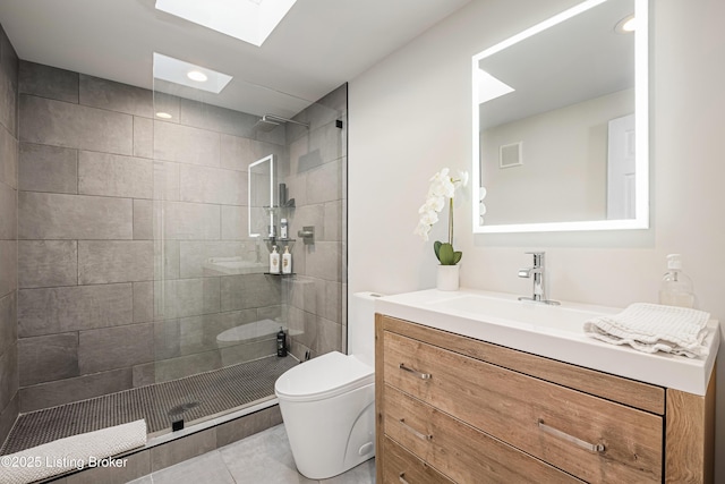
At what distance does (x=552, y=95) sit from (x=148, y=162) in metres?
2.76

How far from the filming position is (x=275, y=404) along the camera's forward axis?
2.22 metres

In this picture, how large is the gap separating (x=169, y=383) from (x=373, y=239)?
1.52 meters

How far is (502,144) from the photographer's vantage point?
1.55 meters

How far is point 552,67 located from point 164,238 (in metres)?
2.13

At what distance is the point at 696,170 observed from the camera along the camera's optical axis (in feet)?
3.45

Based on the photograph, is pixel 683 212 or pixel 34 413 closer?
pixel 683 212

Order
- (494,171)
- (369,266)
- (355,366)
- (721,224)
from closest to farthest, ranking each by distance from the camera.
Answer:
1. (721,224)
2. (494,171)
3. (355,366)
4. (369,266)

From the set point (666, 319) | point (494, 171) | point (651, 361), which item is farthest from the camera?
point (494, 171)

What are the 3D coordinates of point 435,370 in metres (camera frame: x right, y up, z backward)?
(0.25, -0.44, -1.15)

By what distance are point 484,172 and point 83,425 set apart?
109 inches

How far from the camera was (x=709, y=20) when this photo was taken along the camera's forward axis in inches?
40.7

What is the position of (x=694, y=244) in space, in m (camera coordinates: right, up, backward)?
(1.04, -0.01, -1.05)

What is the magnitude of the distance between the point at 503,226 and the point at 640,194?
0.50 m

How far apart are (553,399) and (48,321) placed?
3.03 metres

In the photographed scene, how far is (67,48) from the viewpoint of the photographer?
2074 mm

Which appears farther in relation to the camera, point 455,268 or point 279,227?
point 279,227

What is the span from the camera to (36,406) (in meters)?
2.26

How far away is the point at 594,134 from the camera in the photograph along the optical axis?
4.21ft

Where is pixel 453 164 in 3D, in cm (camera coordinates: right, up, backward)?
(47, 40, -174)

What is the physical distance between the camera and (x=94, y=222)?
245 centimetres

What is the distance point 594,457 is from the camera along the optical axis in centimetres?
78

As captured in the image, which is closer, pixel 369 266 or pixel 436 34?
pixel 436 34
